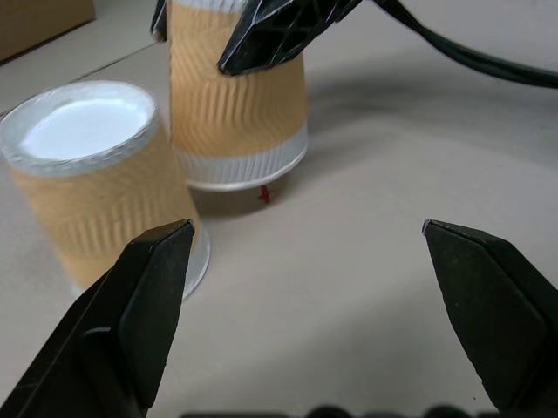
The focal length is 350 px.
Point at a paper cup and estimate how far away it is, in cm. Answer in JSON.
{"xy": [85, 148], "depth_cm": 11.6}
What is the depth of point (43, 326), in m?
0.153
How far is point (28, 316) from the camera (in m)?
0.156
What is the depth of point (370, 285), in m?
0.165
